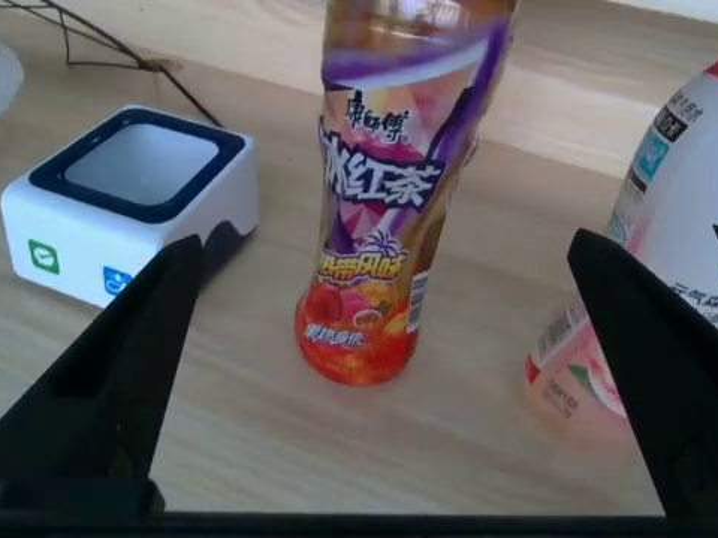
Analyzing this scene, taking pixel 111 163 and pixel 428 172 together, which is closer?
pixel 428 172

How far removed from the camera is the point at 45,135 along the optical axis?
0.407 m

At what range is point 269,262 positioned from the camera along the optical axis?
32.4 centimetres

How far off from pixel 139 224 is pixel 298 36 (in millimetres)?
391

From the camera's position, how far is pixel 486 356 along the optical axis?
0.288m

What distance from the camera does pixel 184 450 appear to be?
21.9cm

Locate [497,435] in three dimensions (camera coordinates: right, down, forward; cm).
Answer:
(7.1, 8.6, 25.1)

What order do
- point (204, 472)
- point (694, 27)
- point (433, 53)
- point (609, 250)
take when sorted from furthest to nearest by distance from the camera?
point (694, 27) > point (204, 472) > point (433, 53) > point (609, 250)

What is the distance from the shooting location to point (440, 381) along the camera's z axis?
0.887 feet

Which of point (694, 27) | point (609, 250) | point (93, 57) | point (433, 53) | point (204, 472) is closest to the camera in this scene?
point (609, 250)

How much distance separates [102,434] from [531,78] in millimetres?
486

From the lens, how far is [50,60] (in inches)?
21.00

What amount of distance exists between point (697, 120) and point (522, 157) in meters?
0.326

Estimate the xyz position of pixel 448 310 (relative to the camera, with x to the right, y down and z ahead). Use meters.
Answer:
(0.057, 0.026, 0.313)

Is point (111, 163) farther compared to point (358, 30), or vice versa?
point (111, 163)

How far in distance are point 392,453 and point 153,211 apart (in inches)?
6.54

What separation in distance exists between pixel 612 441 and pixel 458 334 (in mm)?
99

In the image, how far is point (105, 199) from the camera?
0.791 ft

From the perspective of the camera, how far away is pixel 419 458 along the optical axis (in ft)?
0.770

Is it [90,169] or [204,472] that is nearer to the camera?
[204,472]

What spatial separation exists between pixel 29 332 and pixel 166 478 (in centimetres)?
11.6

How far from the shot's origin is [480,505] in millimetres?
223

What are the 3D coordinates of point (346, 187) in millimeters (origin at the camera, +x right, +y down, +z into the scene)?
(-5, -31, 184)
